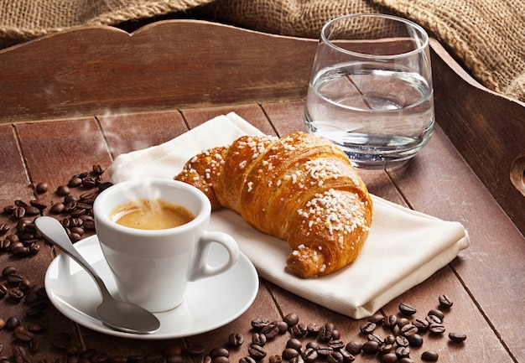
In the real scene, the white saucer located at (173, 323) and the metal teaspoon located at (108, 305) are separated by 37 mm, point to point.
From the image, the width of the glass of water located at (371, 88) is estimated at 85 mm.
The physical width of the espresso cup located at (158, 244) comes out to 67 mm.
